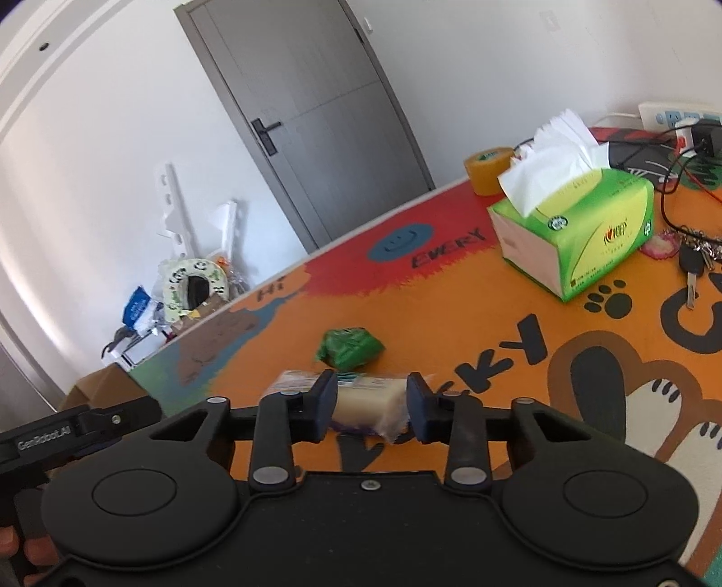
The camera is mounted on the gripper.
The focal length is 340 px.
depth at the point at x=240, y=291 (millimetres)	1844
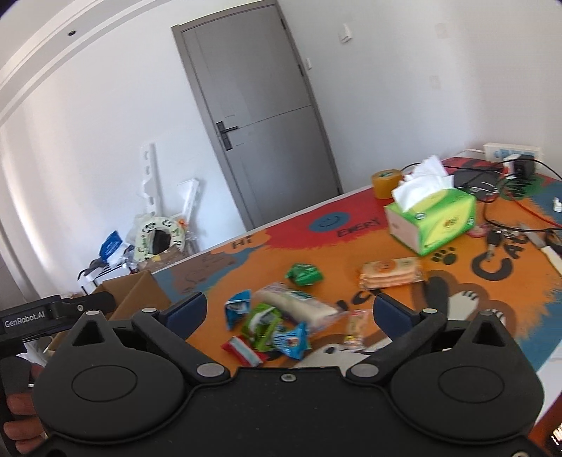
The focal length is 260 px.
depth at the point at x=248, y=88 (millimetres)	1780
